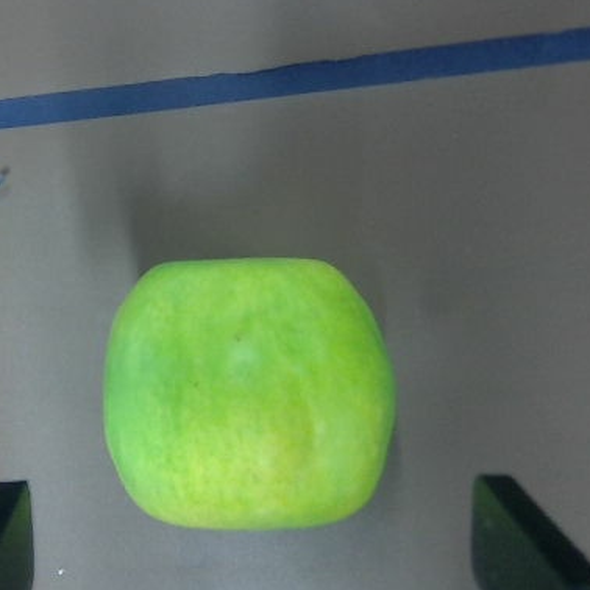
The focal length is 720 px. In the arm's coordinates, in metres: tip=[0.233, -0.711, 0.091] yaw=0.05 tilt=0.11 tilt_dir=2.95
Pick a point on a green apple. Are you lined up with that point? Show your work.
Green apple: pixel (247, 392)
Going straight down, the gripper lands at: (249, 467)
Gap right in the picture ~ 0.000 m
Gap up in the picture ~ 0.018 m
Picture right, in the arm's axes = (cos(yaw), sin(yaw)) = (cos(0.05), sin(0.05)) = (0.999, 0.050)
Picture up, in the arm's axes = (-sin(yaw), cos(yaw)) = (-0.050, 0.999)
Move = gap right * picture right + gap up * picture up = 0.000 * (0.999, 0.050) + 0.018 * (-0.050, 0.999) = (-0.001, 0.018) m
Goal = tip + move = (0.233, -0.711) + (-0.001, 0.018) = (0.232, -0.693) m
Length of the move = sqrt((-0.001)**2 + 0.018**2) = 0.018 m
Lined up (within 0.02 m)? 0.018 < 0.02, so yes
